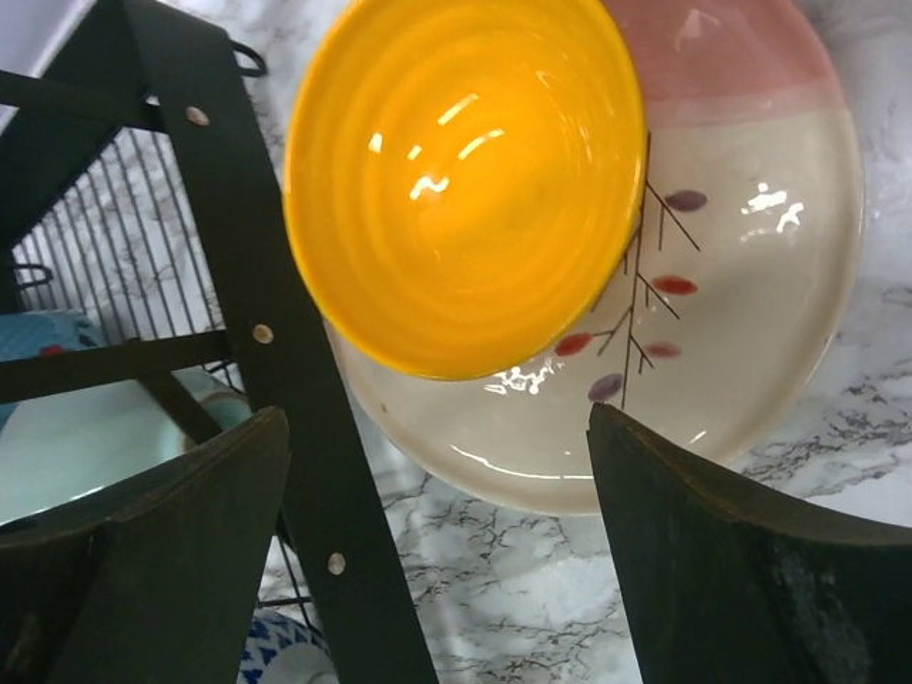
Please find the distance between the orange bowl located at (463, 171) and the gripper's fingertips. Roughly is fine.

around 10cm

